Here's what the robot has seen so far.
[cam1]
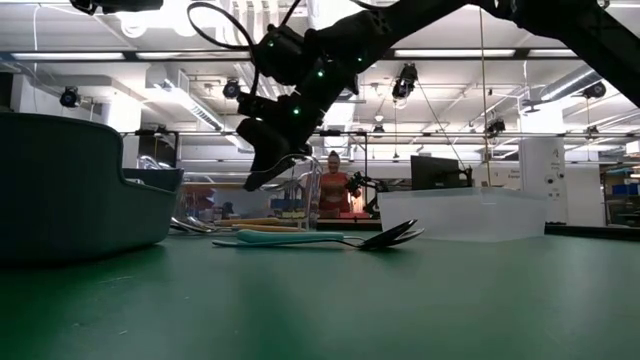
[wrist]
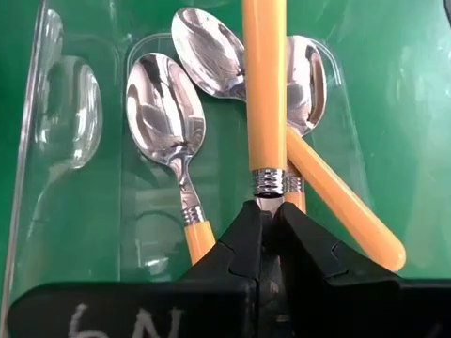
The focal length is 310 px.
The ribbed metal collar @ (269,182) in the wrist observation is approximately 11 millimeters in width.
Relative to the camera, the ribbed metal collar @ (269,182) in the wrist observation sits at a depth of 103 millimeters.
